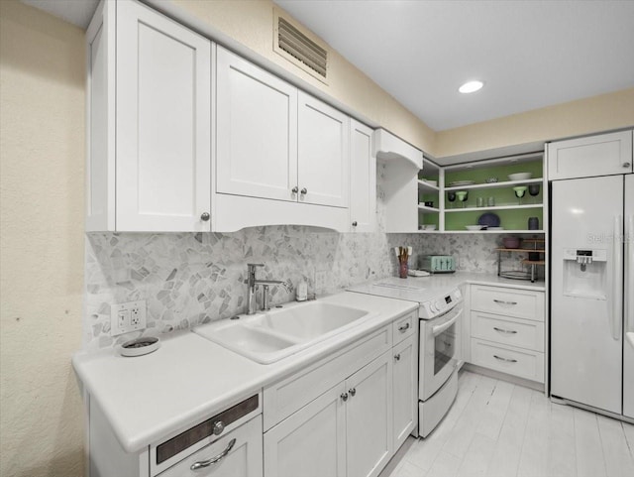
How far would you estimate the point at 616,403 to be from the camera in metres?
2.15

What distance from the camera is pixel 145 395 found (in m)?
0.85

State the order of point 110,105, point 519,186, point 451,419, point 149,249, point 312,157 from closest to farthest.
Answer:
point 110,105 < point 149,249 < point 312,157 < point 451,419 < point 519,186

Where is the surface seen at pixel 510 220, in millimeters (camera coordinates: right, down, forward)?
(2089, -192, 3131)

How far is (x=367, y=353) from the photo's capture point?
1462mm

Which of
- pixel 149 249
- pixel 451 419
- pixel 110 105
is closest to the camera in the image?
pixel 110 105

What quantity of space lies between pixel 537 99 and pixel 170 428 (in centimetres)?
309

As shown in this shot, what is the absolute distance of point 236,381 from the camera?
3.01 feet

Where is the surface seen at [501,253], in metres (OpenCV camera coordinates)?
(2.04, 0.16, 3.21)

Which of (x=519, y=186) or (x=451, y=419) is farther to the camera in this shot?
(x=519, y=186)

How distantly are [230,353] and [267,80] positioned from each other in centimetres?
124

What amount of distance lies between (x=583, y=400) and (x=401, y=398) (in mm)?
1686

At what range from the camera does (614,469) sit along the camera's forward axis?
1708 mm

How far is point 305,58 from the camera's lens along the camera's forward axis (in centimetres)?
154

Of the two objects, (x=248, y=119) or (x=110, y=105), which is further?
(x=248, y=119)

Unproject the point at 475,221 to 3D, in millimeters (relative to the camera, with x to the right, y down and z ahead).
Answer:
(1837, -196, 3375)

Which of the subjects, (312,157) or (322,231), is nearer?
(312,157)

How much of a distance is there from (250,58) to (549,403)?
3.29 metres

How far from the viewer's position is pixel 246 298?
65.8 inches

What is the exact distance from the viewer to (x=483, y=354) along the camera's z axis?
278 centimetres

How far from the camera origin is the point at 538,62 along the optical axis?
6.05 ft

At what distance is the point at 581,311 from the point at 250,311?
256cm

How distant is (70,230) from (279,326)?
110cm
